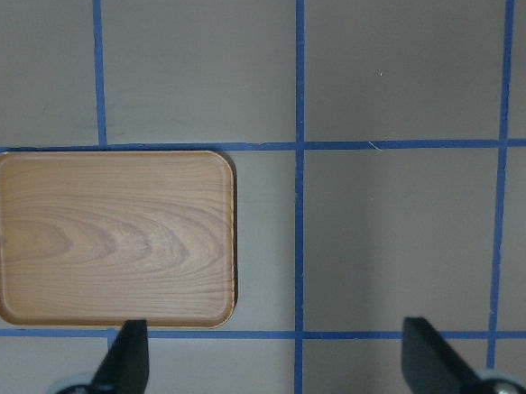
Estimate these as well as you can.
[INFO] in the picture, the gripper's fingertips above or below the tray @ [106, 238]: Below
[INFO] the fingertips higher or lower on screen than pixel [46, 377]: Higher
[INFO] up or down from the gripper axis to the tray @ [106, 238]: Down
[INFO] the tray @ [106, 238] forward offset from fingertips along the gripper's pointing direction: 37 centimetres
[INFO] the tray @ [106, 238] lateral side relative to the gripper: Left
